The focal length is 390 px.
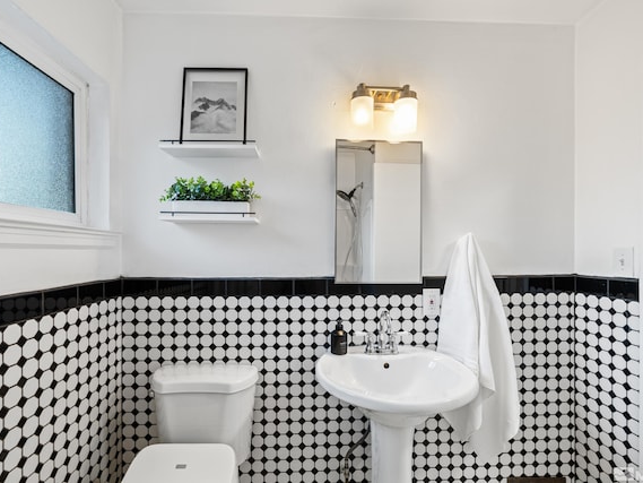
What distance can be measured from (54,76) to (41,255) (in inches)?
26.7

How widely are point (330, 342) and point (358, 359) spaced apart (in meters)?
0.14

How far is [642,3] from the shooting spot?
1.50 m

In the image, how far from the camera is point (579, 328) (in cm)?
180

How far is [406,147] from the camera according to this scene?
1745mm

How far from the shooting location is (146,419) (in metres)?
1.68

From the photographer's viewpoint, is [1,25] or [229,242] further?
[229,242]

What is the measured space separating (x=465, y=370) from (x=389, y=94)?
118 centimetres

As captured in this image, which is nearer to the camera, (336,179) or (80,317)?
(80,317)

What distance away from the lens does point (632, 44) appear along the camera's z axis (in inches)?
60.7

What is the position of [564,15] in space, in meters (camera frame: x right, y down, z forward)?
(1.06, -0.99, 1.77)

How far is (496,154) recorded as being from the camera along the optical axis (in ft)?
5.92

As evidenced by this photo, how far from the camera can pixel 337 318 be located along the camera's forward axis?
1729mm

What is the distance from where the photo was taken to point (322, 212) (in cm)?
174

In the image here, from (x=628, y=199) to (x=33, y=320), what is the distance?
2106 mm

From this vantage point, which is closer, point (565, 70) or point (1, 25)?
point (1, 25)

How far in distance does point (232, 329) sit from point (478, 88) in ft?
5.03

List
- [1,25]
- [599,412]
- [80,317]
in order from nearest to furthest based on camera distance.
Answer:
[1,25] < [80,317] < [599,412]

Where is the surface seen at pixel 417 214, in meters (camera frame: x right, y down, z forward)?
(0.42, -0.12, 1.75)

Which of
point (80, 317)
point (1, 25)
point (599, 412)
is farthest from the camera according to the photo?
point (599, 412)

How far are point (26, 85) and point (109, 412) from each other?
4.10 feet

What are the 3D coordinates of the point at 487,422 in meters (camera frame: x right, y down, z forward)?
(0.70, 0.76, 1.69)

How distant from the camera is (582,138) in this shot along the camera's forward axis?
5.90 feet
